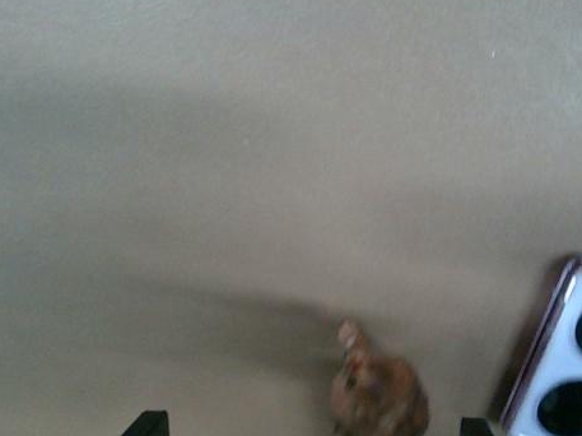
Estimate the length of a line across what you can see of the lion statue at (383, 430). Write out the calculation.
True size ≈ 3.5 cm
Edge pixels: (333, 430), (427, 430)
Apparent size = 427 - 333 = 94 px
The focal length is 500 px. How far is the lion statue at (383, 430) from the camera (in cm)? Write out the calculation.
Distance from the camera = focal length * true size / apparent size = 500 * 3.5 / 94 = 18.6 cm
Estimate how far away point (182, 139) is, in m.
0.187
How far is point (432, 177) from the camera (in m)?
0.188
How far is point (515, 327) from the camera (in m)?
0.206
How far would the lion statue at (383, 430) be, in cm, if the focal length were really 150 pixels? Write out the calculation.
Distance from the camera = focal length * true size / apparent size = 150 * 3.5 / 94 = 5.6 cm
